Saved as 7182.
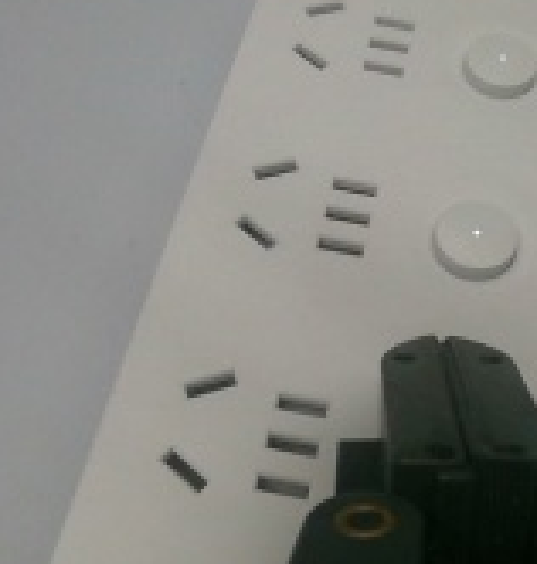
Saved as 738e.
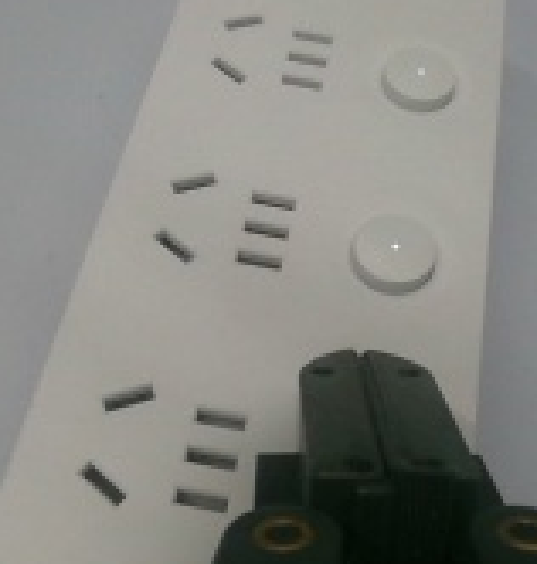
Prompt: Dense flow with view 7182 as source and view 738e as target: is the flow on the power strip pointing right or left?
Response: left

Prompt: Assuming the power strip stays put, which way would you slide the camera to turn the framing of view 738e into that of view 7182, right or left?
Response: left

